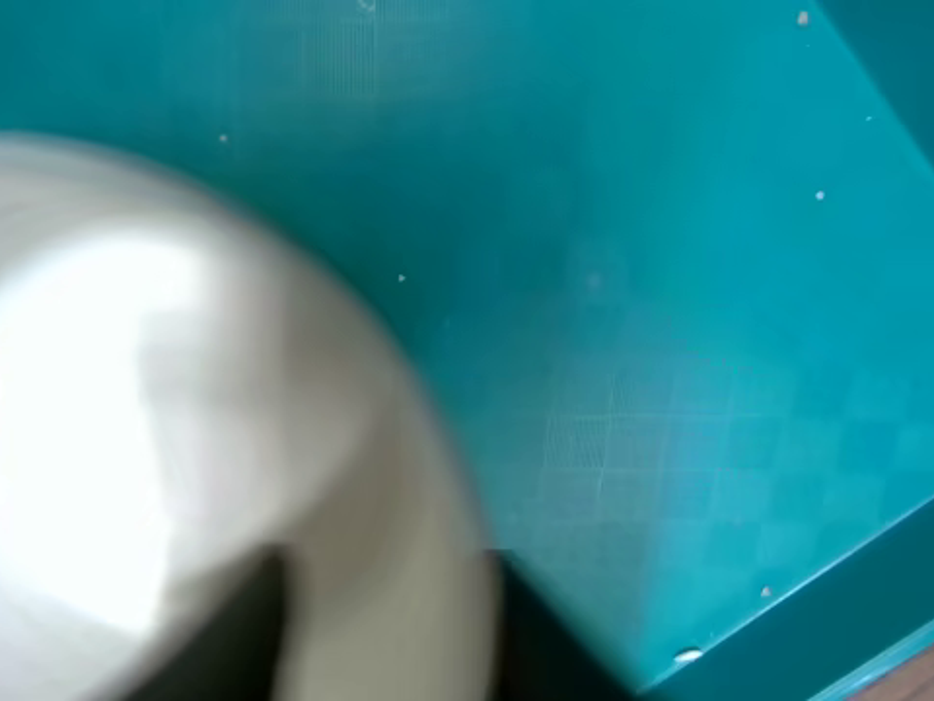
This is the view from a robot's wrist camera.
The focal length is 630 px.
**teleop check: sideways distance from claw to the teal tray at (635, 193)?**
4.8 centimeters to the right

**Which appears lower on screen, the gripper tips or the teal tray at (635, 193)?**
the gripper tips

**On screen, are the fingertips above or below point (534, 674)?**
above

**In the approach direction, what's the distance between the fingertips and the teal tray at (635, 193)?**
roughly 5.2 centimeters

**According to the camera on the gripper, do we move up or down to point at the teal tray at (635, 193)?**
up

